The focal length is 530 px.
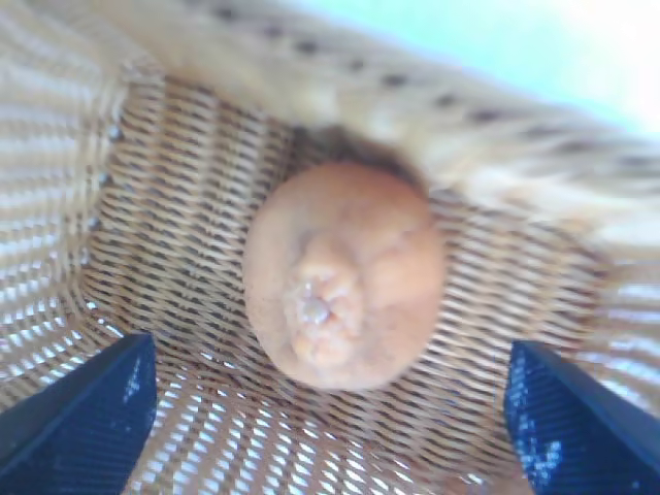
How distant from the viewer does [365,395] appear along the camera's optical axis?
0.819ft

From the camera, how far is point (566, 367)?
0.339ft

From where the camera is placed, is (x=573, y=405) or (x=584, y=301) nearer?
(x=573, y=405)

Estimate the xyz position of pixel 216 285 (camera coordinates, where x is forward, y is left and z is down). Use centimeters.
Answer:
(25.4, 5.8, 2.3)

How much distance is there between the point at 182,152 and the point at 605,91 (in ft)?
0.588

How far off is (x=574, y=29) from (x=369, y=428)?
194 millimetres

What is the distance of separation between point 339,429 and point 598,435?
18.7cm

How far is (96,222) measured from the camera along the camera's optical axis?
25.6 cm

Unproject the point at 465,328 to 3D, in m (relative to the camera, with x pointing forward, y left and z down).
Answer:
(0.234, -0.059, 0.041)

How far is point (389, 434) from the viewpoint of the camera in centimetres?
25.2

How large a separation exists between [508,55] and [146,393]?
0.172m

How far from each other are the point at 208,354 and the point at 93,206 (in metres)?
0.091

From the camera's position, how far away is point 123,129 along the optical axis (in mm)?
244

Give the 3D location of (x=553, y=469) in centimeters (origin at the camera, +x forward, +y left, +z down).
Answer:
(9.9, -4.1, 4.3)

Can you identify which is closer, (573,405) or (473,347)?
(573,405)

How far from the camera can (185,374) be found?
0.866ft

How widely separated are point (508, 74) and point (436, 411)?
152 mm

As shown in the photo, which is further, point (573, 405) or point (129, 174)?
point (129, 174)

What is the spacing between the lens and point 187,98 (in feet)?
0.773

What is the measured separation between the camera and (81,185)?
24.5cm

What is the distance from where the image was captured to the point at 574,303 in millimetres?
225
